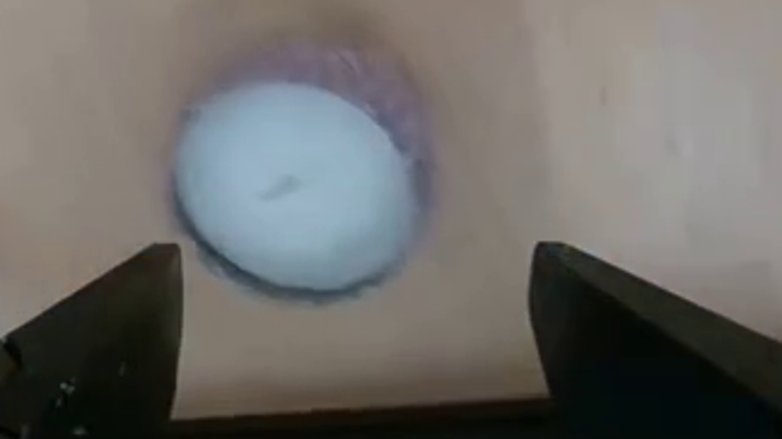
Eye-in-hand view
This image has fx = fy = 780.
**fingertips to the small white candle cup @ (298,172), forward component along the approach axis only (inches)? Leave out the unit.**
2.7

